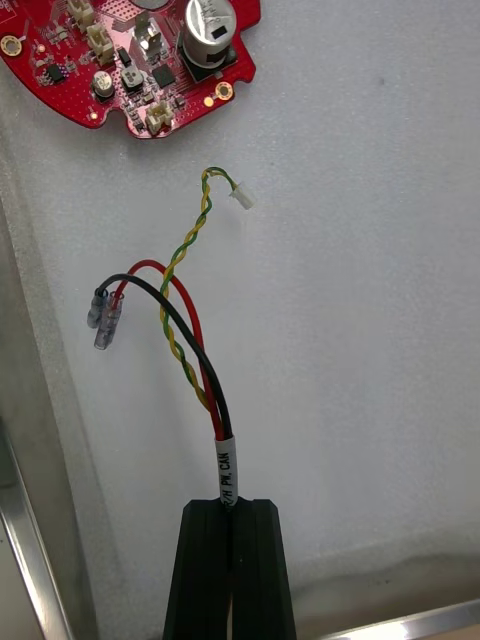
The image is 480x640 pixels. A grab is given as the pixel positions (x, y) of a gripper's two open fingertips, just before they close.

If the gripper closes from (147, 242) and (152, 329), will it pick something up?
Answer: Yes

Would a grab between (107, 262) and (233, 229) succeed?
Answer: No

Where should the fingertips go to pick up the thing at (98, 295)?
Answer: [[110, 217], [180, 355]]

